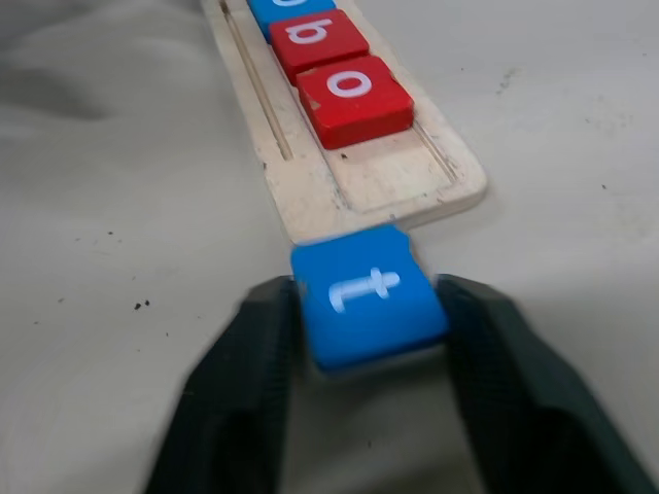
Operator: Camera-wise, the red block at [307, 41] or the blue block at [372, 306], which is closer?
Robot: The blue block.
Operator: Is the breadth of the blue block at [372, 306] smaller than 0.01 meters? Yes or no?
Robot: No.
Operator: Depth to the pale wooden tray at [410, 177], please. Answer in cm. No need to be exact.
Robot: 12 centimeters.
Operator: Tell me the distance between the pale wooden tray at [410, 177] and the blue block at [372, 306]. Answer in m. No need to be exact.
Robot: 0.05 meters.
